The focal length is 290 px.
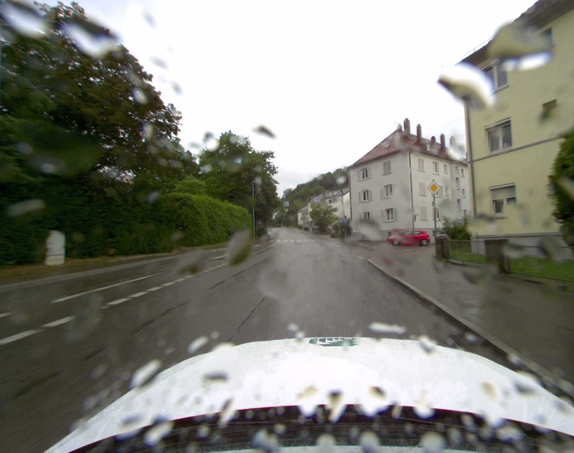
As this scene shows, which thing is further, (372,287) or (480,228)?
(480,228)

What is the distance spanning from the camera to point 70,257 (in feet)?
45.6

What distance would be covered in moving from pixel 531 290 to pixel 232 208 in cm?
2903

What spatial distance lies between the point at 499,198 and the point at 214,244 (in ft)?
71.9

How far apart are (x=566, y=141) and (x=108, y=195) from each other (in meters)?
18.3

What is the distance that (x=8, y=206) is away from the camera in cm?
1108

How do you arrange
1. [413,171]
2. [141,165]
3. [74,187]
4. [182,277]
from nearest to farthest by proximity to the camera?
[182,277]
[74,187]
[141,165]
[413,171]

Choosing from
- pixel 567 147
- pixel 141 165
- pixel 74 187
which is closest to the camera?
pixel 567 147

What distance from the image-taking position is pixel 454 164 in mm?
33553

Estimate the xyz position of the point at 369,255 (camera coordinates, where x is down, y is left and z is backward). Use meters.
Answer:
(1.60, -4.62, -15.82)

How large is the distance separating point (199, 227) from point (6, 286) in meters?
15.2

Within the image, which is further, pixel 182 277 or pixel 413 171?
pixel 413 171

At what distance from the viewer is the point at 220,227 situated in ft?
92.0

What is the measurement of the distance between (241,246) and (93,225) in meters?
14.6

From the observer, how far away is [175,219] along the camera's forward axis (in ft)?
66.7

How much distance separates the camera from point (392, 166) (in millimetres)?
31861

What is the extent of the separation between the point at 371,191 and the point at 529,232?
24585mm

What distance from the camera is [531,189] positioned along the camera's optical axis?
34.2 ft

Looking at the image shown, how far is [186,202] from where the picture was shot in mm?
23041

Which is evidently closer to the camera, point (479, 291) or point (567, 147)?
point (479, 291)

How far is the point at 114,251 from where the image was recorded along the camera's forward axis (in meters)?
15.7

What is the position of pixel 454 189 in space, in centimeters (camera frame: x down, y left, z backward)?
(-451, -2067, -3336)

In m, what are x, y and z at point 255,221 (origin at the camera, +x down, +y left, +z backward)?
(-0.65, 4.18, -43.09)
